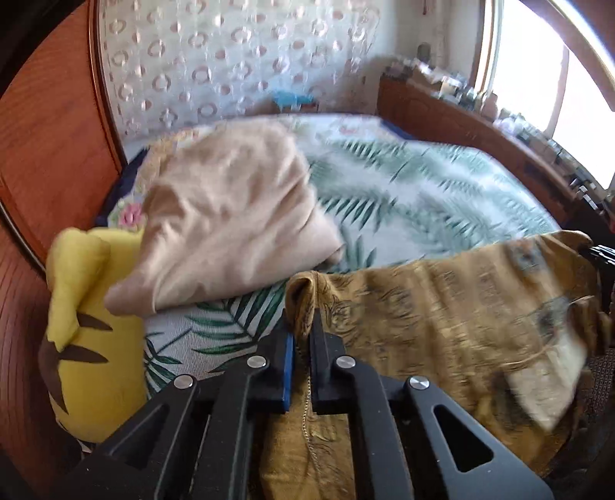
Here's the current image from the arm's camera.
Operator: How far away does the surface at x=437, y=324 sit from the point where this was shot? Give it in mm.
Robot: 139 millimeters
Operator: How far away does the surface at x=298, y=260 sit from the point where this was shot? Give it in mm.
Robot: 176 millimeters
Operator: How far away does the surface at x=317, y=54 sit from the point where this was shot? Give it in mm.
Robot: 1360 millimeters
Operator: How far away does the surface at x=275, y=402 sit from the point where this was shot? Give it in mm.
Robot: 66 millimeters
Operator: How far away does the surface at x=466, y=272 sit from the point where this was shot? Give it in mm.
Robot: 165 millimeters
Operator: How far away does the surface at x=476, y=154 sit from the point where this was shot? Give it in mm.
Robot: 390 millimeters
